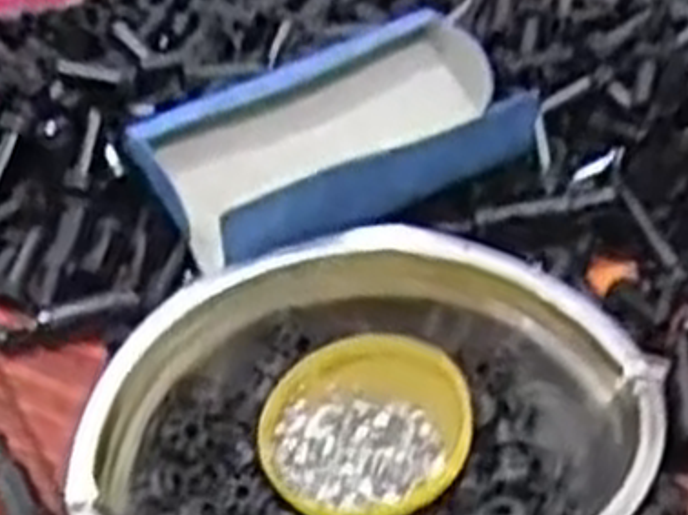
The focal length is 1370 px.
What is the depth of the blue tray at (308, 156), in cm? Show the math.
Edges: (170, 220), (533, 92)
Real span ≈ 17.5 cm
Span in the image = √((533 − 170)² + (220 − 92)²) = 385 px
Depth = focal length × real span ÷ span in the image = 1370 × 17.5 ÷ 385 = 62.3 cm
